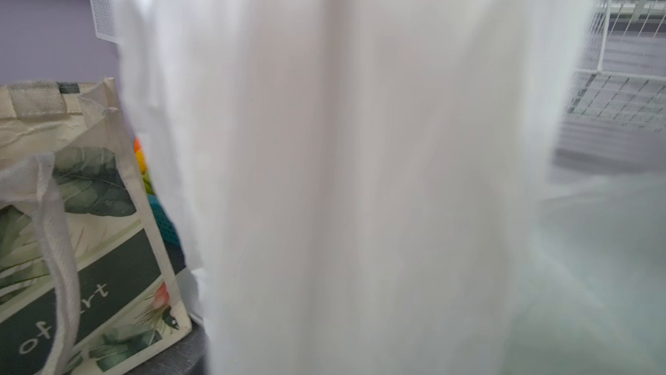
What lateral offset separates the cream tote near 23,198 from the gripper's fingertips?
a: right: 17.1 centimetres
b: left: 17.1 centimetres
b: left: 17.1 centimetres

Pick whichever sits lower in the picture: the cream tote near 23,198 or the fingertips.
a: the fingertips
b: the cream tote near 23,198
a: the fingertips

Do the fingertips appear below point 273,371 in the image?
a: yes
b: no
b: no

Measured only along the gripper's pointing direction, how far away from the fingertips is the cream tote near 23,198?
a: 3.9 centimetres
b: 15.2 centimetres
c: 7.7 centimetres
c: 7.7 centimetres

